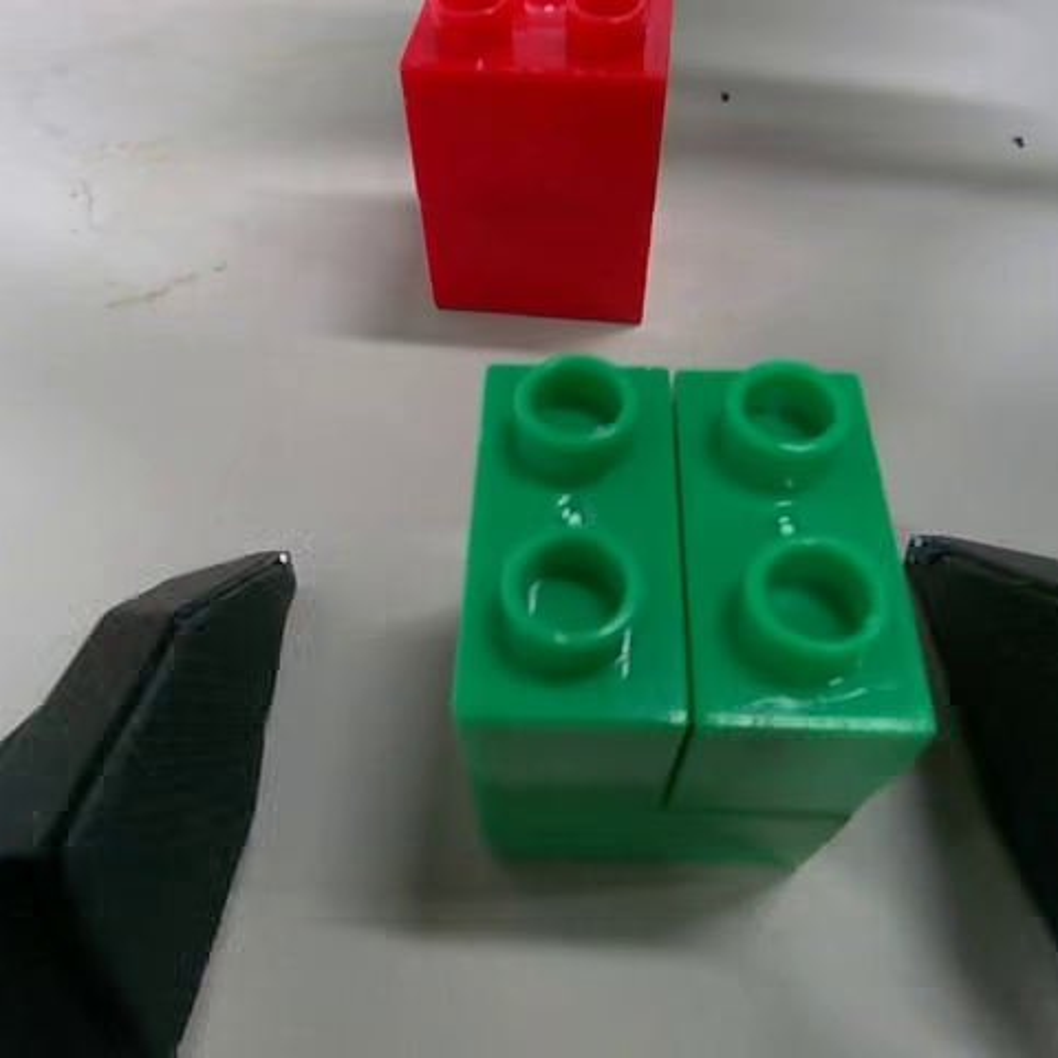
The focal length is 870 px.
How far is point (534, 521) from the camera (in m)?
0.070
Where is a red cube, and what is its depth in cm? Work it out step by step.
Pixel: (534, 155)
Endpoints: (410, 147), (659, 163)
Size in pixels = sqrt((659 - 410)^2 + (163 - 147)^2) = 250 px
Real size: about 3.0 cm
Distance from the camera = focal length * real size / size in pixels = 870 * 3.0 / 250 = 10.4 cm
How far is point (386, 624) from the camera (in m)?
0.101
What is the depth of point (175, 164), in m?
0.150
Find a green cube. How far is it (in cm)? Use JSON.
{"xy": [699, 620], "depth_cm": 6.5}
